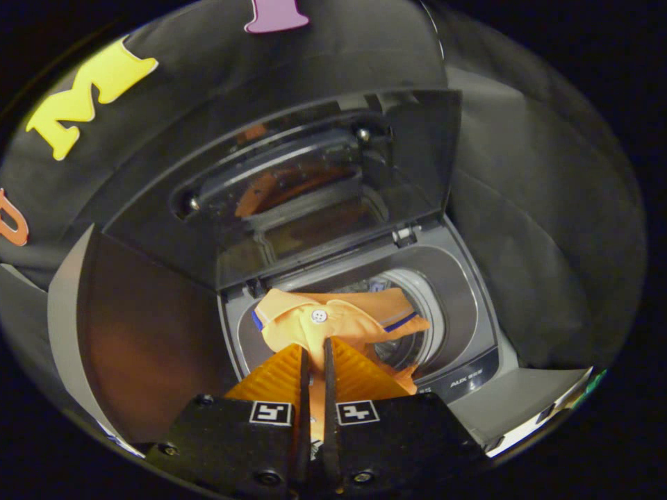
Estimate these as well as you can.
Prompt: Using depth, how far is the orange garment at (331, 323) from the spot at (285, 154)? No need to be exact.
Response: I get 155 millimeters.

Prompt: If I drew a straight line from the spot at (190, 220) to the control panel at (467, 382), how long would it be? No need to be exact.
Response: 376 millimeters

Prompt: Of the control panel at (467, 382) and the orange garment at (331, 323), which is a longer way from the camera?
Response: It's the control panel.

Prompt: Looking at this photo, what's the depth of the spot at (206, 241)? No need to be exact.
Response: Approximately 228 millimeters.

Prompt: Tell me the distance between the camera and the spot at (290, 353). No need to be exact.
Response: It's 118 millimeters away.

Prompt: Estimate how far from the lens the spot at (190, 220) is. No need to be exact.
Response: I'd say 193 millimeters.

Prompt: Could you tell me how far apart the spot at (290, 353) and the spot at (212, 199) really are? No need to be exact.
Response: roughly 165 millimeters

